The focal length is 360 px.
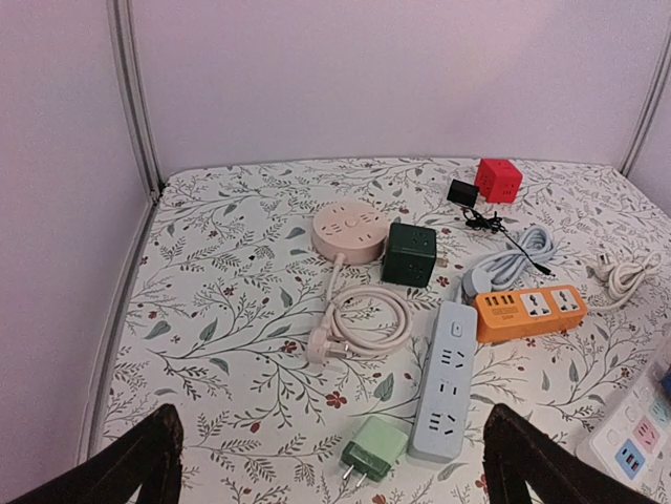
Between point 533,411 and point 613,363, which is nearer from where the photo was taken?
point 533,411

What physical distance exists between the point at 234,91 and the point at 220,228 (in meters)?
0.237

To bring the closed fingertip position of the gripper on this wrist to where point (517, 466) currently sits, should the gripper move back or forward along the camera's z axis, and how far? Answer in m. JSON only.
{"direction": "back", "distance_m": 0.021}

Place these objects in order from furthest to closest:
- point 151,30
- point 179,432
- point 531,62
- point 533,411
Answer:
point 531,62 > point 151,30 > point 533,411 > point 179,432

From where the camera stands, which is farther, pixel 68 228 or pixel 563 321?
pixel 563 321

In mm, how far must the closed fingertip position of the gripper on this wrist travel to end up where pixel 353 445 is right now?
200

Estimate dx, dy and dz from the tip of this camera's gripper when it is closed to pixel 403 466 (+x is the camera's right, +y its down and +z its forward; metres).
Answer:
(0.061, 0.139, 0.175)

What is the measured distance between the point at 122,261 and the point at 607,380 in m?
0.684

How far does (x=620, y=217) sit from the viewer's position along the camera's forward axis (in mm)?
582

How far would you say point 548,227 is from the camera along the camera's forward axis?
21.16 inches

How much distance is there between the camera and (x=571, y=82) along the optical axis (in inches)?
23.79

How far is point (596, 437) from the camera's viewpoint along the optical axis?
0.244m

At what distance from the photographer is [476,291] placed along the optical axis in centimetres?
38.5

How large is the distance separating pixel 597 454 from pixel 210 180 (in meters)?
0.662

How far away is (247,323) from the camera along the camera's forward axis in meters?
0.379

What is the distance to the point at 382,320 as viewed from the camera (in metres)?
0.390

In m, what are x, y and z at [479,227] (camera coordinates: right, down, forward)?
(0.227, -0.030, 0.520)

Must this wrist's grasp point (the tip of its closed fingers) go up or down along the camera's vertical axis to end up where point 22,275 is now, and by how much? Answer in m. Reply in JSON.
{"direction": "up", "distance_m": 0.026}

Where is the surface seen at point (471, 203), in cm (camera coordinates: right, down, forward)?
(23.1, -7.2, 56.2)

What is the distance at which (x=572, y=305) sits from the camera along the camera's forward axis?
37.0cm

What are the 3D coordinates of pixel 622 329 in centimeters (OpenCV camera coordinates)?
(40.3, 11.5, 37.5)

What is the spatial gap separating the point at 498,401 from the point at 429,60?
1.777 feet

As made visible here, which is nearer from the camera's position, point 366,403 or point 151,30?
point 366,403

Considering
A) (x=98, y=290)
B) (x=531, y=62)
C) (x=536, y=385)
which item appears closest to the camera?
(x=536, y=385)

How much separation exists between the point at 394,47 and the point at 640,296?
577mm

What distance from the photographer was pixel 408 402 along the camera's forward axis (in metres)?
0.316
